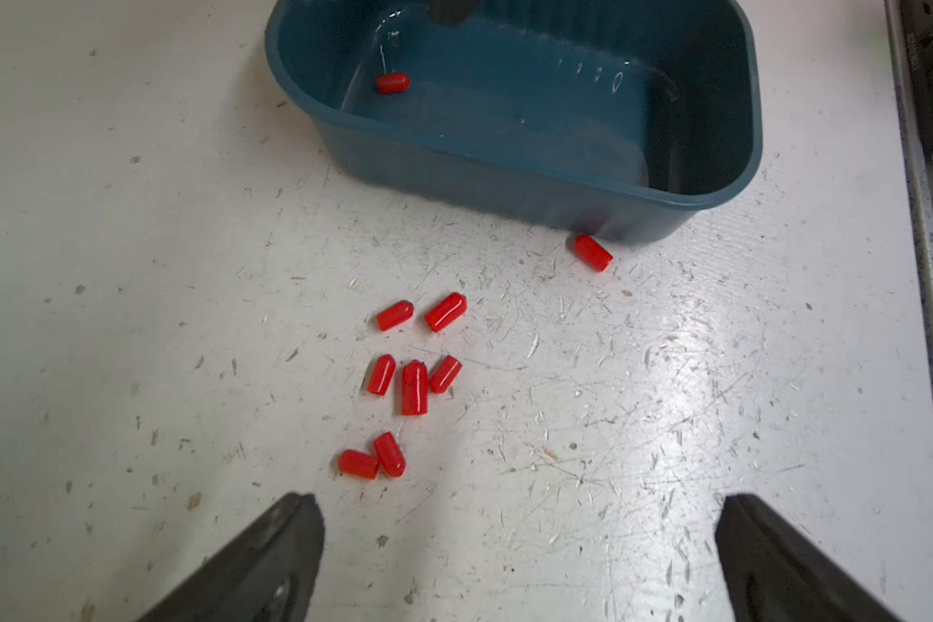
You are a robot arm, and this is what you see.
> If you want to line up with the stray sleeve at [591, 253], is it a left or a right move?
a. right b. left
a
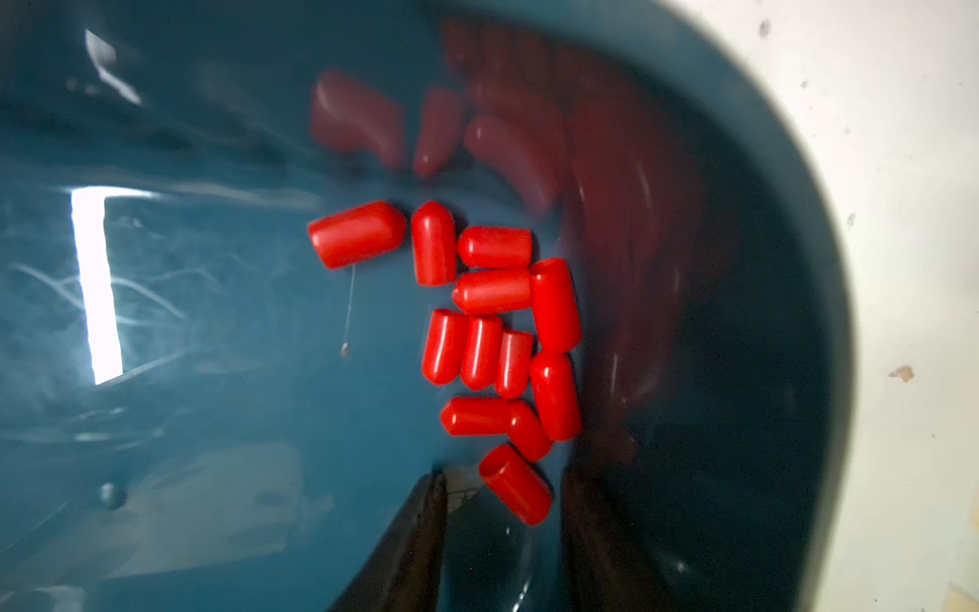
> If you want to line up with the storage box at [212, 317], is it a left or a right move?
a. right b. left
b
